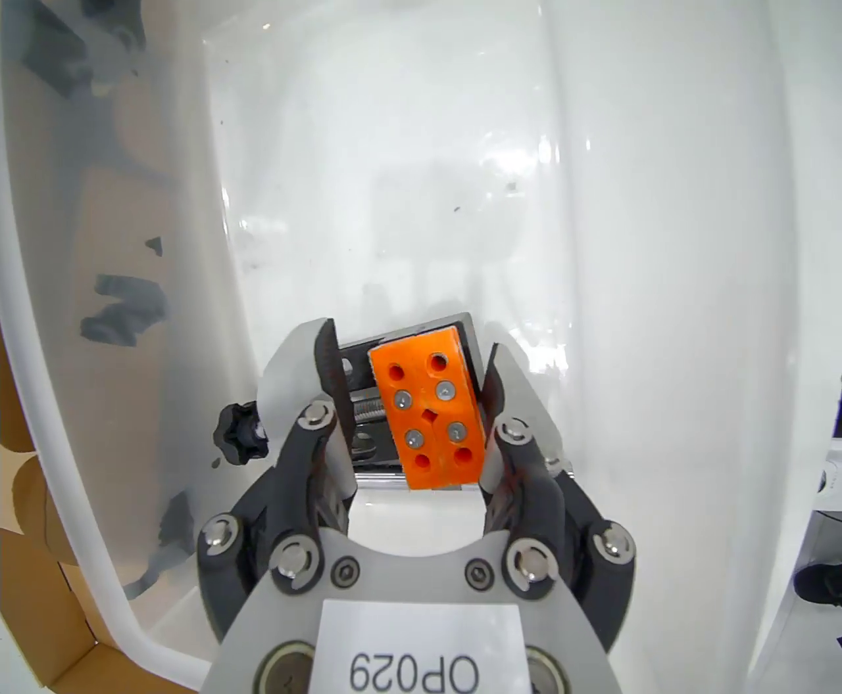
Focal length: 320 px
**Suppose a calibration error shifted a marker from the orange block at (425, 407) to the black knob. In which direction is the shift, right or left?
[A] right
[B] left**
B

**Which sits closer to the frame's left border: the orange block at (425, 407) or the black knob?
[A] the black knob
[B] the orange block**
A

